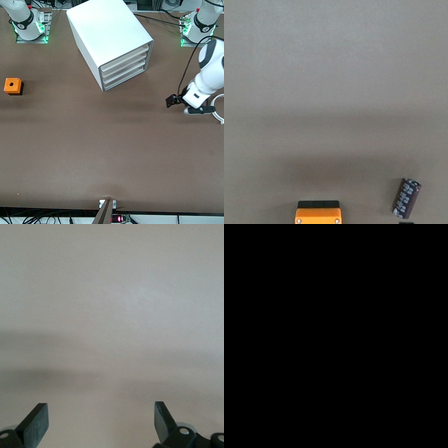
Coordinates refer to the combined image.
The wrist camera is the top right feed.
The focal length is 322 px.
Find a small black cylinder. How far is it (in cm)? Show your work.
Pixel: (408, 197)
Opposite edges: (398, 217), (412, 179)
Apparent span = sqrt((412 - 398)**2 + (217 - 179)**2) = 40 px
True span ~ 7.0 cm
Depth = focal length * true span / apparent span = 322 * 7.0 / 40 = 56.4 cm
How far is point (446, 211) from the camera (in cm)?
56.2
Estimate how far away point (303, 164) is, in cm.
54.4
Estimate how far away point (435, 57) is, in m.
0.519
